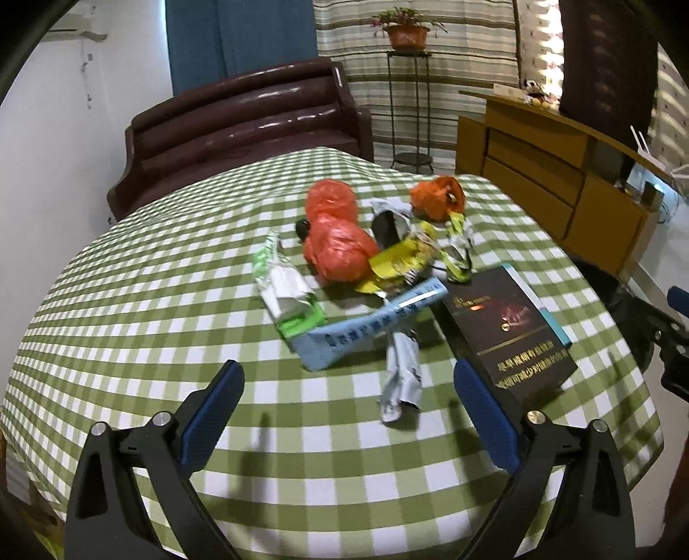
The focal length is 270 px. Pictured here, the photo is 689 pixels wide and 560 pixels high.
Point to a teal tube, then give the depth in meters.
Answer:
(555,327), 0.122 meters

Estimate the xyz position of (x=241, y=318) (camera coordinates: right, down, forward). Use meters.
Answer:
(-0.076, 0.021, 0.178)

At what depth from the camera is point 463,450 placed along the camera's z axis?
4.04 inches

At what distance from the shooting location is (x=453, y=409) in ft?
0.39

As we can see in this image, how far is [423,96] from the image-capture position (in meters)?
1.48

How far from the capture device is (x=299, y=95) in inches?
62.97

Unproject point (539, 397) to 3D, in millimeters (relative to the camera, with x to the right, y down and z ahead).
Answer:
(93, 52, 95)

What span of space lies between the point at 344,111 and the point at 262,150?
64.6 cm

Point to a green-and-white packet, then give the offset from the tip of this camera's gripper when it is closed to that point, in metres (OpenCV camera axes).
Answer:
(288, 297), offset (-0.035, -0.030, 0.022)

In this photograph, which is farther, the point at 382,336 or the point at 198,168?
the point at 198,168

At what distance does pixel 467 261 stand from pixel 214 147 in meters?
2.04

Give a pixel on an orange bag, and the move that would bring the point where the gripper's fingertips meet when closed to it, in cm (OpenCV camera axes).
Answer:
(437, 198), offset (8.1, -11.7, 9.0)

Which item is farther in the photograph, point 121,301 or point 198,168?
point 198,168

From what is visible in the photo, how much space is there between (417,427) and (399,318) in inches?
2.27

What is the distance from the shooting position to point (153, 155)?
4.892ft

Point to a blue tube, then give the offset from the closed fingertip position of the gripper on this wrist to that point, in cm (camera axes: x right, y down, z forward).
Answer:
[370, 327], offset (1.2, -1.5, 0.5)

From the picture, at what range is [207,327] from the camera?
174mm

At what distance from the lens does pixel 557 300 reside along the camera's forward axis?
0.15 m

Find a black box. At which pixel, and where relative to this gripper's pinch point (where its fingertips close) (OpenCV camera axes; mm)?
[508, 331], offset (85, -12, -11)

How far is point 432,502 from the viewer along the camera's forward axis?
0.281 ft

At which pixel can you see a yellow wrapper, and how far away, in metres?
(400, 262), 0.165 metres

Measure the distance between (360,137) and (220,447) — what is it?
1.72m

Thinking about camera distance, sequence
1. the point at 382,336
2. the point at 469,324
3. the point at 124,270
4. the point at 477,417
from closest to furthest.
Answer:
the point at 477,417 < the point at 469,324 < the point at 382,336 < the point at 124,270
